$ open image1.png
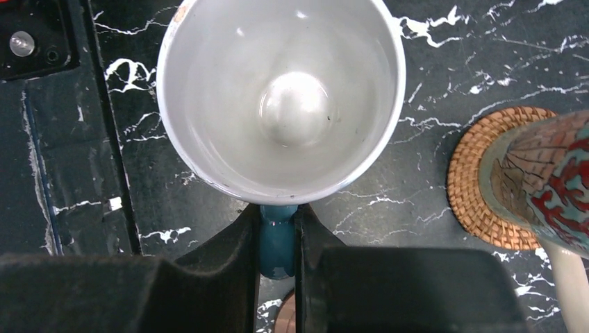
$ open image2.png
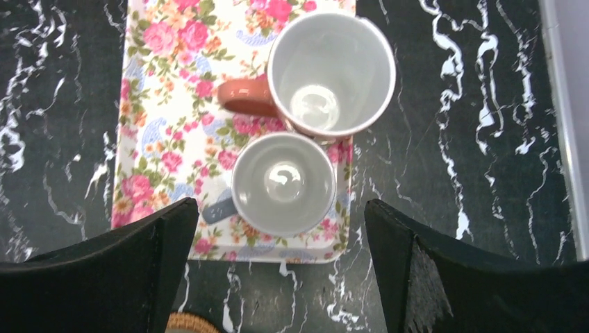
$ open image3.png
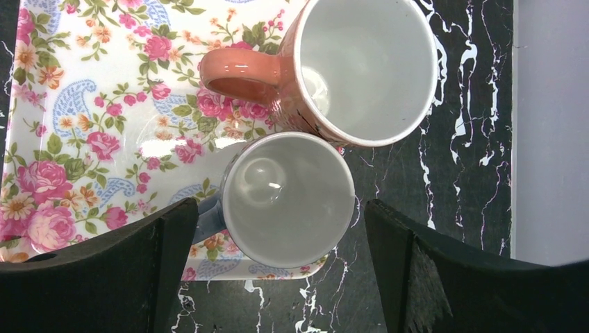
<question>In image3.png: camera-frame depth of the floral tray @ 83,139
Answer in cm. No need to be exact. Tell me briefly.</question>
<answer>I'd estimate 20 centimeters.</answer>
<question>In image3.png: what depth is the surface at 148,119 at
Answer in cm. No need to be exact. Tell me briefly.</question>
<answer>21 centimeters or so.</answer>
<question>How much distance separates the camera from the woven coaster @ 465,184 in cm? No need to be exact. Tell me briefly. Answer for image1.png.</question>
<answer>Estimated at 22 centimeters.</answer>
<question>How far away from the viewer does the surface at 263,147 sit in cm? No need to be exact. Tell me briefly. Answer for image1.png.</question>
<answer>About 14 centimeters.</answer>
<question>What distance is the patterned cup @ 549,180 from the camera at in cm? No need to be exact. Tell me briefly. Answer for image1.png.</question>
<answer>Close to 15 centimeters.</answer>
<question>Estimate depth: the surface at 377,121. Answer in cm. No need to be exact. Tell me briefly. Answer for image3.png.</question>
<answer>It's roughly 18 centimeters from the lens.</answer>
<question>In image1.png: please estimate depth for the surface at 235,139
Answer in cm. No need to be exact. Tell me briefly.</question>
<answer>About 13 centimeters from the camera.</answer>
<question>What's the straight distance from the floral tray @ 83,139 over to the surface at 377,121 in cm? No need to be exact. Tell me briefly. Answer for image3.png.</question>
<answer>Just about 19 centimeters.</answer>
